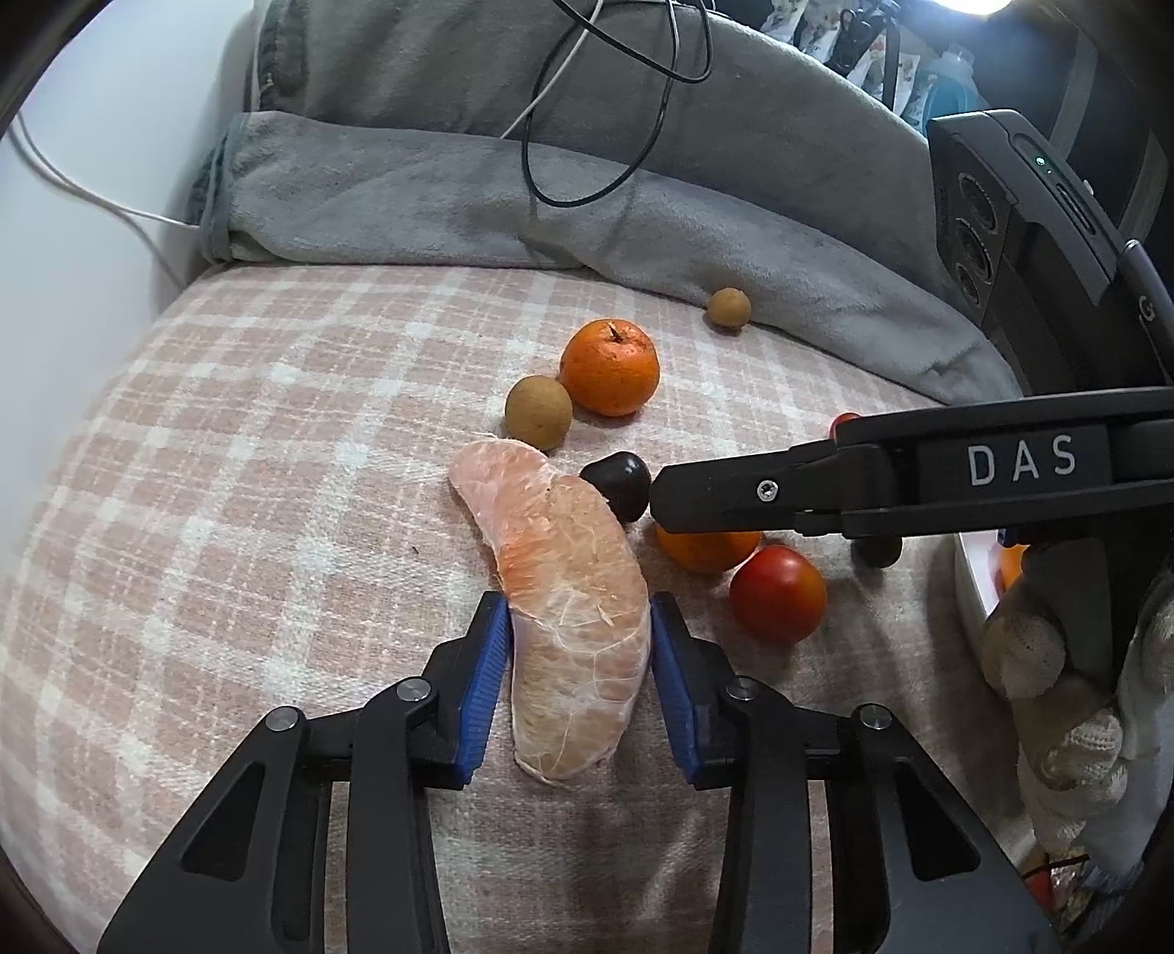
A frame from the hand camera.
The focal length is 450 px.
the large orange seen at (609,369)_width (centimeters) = 3.9
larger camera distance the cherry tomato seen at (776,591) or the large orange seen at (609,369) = large orange
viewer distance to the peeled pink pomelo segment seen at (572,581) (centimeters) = 11.5
